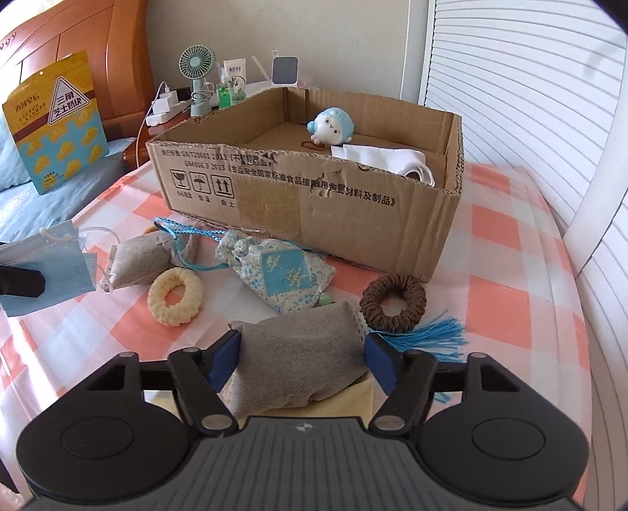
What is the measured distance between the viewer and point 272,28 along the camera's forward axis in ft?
2.196

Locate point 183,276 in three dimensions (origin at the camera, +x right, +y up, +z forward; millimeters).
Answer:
(-84, -5, 191)

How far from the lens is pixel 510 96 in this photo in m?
0.351

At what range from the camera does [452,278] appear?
0.199 m

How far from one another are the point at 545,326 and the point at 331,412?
0.169 metres

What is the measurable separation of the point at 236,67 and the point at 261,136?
371 mm

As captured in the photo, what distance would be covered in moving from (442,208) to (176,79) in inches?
39.67

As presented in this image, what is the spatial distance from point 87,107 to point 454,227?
0.796 metres

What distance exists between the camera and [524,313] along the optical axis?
0.558ft

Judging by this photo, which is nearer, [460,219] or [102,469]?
[102,469]

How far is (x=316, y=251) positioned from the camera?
218 millimetres

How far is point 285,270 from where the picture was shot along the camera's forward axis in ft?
0.607

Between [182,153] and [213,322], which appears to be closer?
[213,322]

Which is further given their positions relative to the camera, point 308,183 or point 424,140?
point 424,140

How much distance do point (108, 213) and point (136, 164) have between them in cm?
39.0

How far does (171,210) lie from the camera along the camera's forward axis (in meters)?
0.262

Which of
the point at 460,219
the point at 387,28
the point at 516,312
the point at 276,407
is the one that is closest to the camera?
the point at 276,407

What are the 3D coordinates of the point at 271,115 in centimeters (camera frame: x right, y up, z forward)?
(-4.7, 21.2, 36.4)

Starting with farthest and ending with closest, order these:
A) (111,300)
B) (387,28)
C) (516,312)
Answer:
(387,28), (111,300), (516,312)

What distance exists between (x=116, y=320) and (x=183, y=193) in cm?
12.2

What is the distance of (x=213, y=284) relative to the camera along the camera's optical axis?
0.201 meters

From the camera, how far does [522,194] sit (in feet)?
0.950

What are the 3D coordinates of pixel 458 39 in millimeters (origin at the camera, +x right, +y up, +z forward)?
(371, 556, 471)
